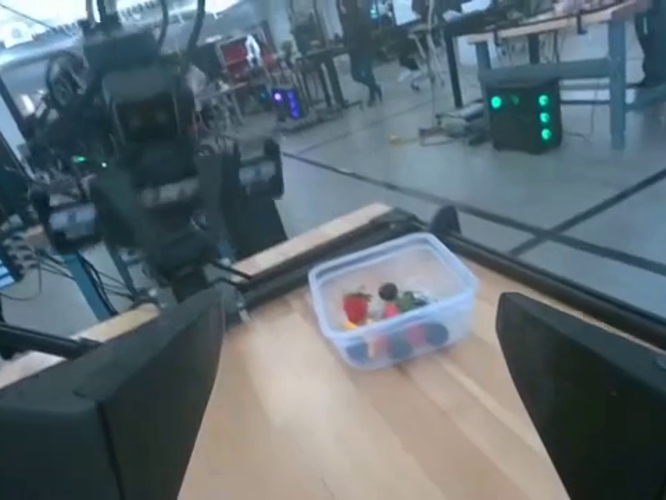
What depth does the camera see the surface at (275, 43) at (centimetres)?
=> 459 centimetres
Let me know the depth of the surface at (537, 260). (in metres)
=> 2.16 metres
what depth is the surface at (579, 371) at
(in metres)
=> 0.08 metres
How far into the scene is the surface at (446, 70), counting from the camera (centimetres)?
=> 456 centimetres
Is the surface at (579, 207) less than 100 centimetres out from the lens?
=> no
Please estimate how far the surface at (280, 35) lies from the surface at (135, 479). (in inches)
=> 199 inches
